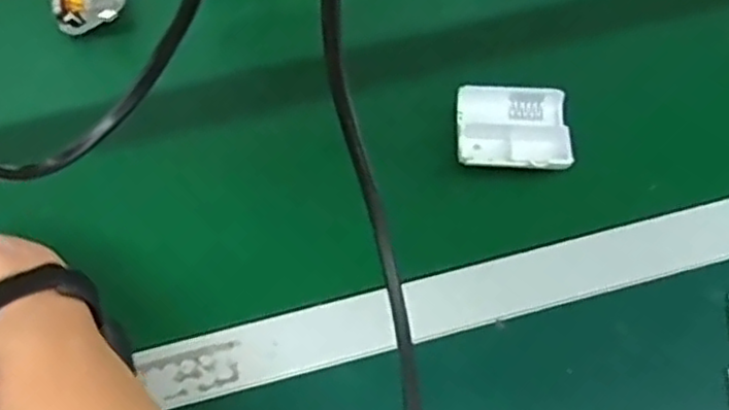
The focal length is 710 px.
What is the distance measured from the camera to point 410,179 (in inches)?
21.44

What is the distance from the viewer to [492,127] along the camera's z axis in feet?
1.736

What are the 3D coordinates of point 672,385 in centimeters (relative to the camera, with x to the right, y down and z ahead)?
(18.3, 10.6, 44.7)

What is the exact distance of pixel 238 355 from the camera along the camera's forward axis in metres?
0.459

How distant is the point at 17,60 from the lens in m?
0.623

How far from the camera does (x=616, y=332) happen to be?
0.465m

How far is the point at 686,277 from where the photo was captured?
481mm

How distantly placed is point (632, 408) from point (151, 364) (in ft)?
0.969

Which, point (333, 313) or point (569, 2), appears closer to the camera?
point (333, 313)

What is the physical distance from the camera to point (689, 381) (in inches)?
17.61

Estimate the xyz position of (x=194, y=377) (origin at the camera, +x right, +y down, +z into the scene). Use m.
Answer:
(-0.108, 0.107, 0.452)

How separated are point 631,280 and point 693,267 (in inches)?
1.67

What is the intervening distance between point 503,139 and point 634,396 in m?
0.193

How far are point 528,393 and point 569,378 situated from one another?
0.027 m

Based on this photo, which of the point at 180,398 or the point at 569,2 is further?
the point at 569,2

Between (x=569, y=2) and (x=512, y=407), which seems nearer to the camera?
(x=512, y=407)

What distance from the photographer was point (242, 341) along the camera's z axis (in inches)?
18.28

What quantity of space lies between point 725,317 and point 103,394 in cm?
37.6

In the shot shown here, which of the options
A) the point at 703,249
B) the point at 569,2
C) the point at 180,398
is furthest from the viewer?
the point at 569,2

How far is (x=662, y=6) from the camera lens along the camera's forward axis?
0.714m

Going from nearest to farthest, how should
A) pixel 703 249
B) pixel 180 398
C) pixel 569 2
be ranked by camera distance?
1. pixel 180 398
2. pixel 703 249
3. pixel 569 2

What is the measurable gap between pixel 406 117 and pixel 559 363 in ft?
0.729

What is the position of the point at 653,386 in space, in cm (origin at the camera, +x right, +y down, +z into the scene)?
(17.1, 10.7, 44.7)
